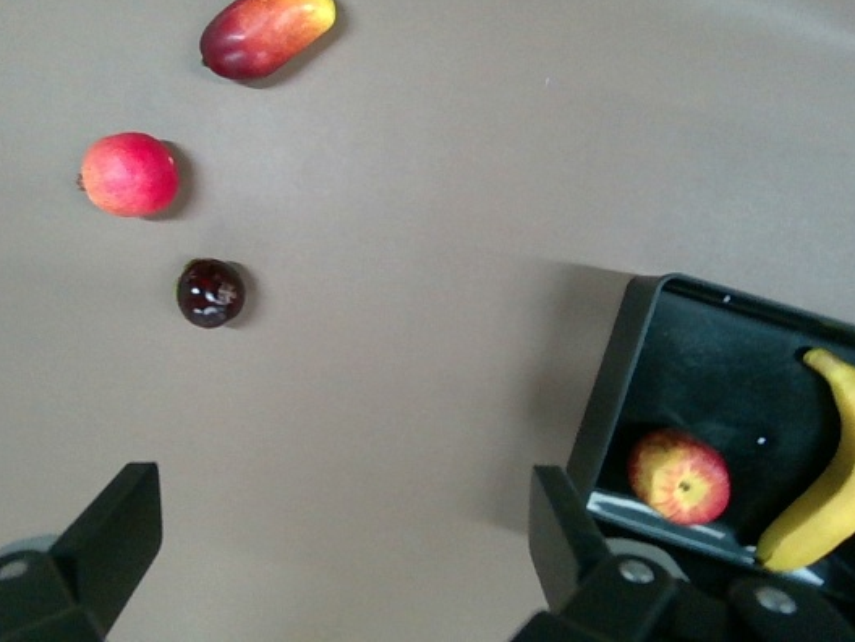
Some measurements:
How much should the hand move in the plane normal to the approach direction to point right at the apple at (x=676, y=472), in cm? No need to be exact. 24 centimeters to the right / 13 centimeters down.
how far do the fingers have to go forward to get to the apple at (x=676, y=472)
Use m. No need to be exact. About 0.32 meters.
